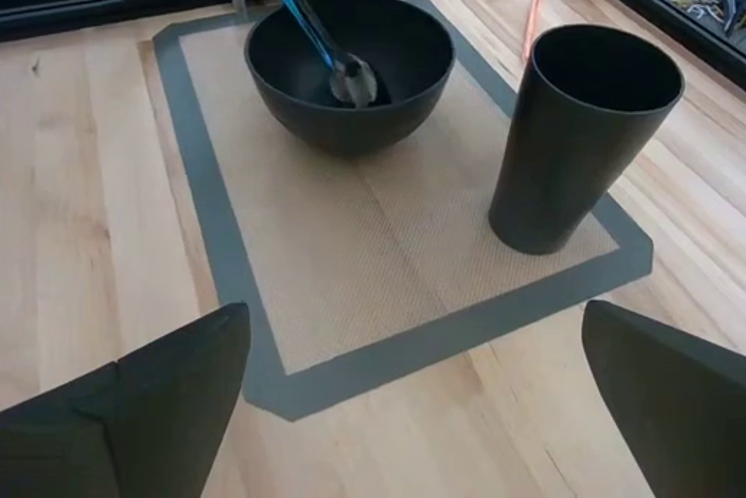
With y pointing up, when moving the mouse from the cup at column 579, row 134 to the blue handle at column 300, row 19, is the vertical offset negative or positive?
Positive.

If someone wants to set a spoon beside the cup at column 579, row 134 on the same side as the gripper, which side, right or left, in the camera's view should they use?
Left.

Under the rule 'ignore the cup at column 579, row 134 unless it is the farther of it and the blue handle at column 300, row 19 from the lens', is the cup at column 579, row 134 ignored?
Yes.

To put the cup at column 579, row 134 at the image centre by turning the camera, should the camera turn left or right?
Right.

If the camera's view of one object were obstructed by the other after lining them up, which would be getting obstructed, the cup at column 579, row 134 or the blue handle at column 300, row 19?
The blue handle.

